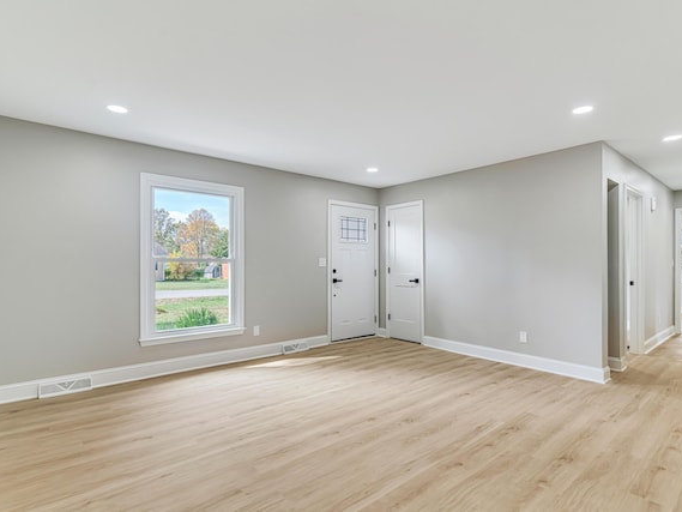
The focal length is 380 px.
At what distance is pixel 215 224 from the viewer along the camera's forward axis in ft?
15.5

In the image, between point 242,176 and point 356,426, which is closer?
point 356,426

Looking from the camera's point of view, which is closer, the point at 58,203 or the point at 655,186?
the point at 58,203

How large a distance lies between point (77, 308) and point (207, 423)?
1890 mm

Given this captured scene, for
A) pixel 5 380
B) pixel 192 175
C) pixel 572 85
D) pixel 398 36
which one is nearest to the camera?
pixel 398 36

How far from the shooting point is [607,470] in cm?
227

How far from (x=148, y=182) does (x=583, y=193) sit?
4.71 m

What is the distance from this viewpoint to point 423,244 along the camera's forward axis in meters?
5.78

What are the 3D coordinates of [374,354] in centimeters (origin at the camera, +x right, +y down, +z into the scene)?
(46, 135, 519)

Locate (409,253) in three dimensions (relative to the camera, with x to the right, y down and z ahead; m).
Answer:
(1.09, -0.04, 6.03)

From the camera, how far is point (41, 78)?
268 cm

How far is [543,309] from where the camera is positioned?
4.38 metres

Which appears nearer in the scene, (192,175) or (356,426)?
(356,426)

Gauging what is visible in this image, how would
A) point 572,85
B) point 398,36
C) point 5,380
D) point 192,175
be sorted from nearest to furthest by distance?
point 398,36 < point 572,85 < point 5,380 < point 192,175

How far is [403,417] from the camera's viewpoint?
3046mm

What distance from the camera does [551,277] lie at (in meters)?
4.32

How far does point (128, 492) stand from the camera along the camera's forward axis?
2060 millimetres

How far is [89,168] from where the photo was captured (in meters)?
3.80

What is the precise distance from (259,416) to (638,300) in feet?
16.3

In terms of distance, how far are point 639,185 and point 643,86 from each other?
9.26 feet

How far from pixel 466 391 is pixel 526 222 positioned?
2.19 m

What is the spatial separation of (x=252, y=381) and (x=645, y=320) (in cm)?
527

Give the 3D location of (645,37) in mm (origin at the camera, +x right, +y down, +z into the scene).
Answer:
(1720, -1232, 2136)
